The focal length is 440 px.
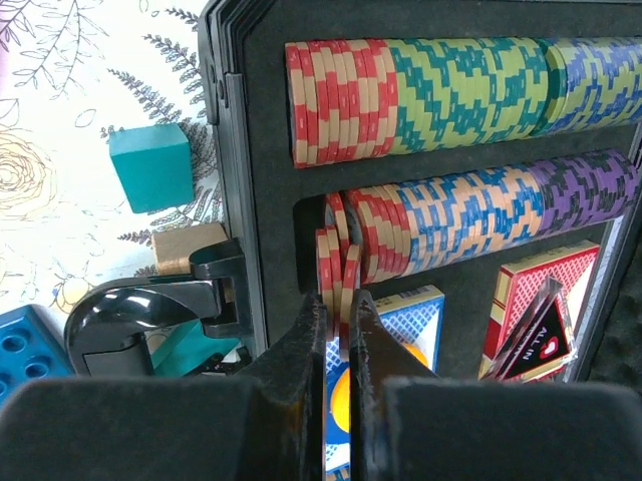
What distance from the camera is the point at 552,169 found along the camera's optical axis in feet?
0.618

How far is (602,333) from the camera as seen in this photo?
0.909ft

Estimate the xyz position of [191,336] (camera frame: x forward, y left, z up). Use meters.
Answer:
(0.205, 0.061, -0.045)

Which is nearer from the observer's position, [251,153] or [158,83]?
[251,153]

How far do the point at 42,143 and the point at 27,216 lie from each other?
30 mm

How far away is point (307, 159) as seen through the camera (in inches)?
5.44

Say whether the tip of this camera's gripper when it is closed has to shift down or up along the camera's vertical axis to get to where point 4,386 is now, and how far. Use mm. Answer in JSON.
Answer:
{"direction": "down", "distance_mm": 41}

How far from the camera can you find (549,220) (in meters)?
0.185

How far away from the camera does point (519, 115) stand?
0.516 feet

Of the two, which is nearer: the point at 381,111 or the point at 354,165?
the point at 381,111

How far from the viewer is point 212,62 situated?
142 mm

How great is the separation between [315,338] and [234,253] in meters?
0.070

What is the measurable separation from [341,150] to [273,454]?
0.110 metres

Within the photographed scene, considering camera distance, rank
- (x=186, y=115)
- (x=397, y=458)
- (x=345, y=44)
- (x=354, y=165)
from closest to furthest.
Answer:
1. (x=397, y=458)
2. (x=345, y=44)
3. (x=354, y=165)
4. (x=186, y=115)

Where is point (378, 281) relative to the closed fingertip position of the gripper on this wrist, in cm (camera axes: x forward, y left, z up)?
(1.9, -1.6, 0.4)

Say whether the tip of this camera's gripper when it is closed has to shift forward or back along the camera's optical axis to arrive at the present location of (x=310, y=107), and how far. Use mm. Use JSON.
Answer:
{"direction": "back", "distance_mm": 23}

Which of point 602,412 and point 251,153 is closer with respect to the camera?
point 602,412

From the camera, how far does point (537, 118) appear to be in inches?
6.39

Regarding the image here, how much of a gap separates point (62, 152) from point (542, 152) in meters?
0.198

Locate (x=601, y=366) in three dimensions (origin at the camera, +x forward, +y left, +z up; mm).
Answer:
(282, -190, -85)

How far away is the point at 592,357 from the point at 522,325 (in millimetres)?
105

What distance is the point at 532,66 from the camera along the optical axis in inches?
6.05

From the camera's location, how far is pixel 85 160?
6.72 inches

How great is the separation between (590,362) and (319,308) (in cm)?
25.6

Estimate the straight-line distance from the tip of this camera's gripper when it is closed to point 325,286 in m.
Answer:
0.022

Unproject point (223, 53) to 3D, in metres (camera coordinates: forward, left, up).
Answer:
(0.126, 0.028, 0.054)

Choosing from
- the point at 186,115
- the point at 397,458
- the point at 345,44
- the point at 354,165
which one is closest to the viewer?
the point at 397,458
